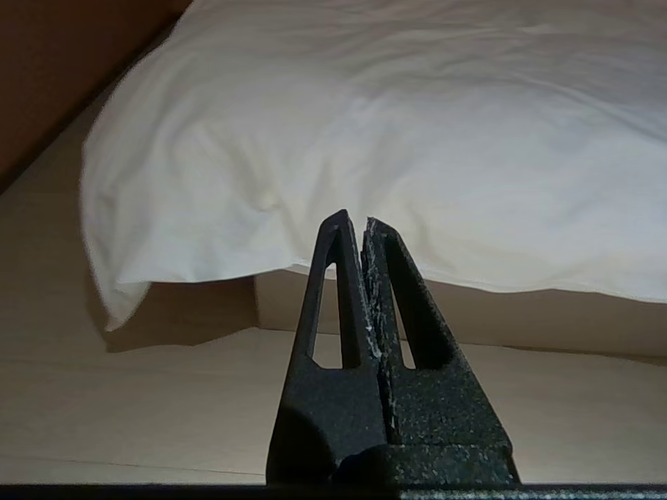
Q1. Please report the distance between the lens and point [523, 207]. Give it in cm.
A1. 62.8

Q2. Please report the distance between the lens and point [38, 455]. Give it in cm.
A2. 80.4

Q3. Please report the distance between the lens and point [583, 453]. Give it in cm.
A3. 86.0

Q4. Please report the distance between the lens and point [62, 324]. Give it in cm.
A4. 100.5

Q5. Please report the distance between the lens and point [622, 447]. Give it in cm.
A5. 87.5

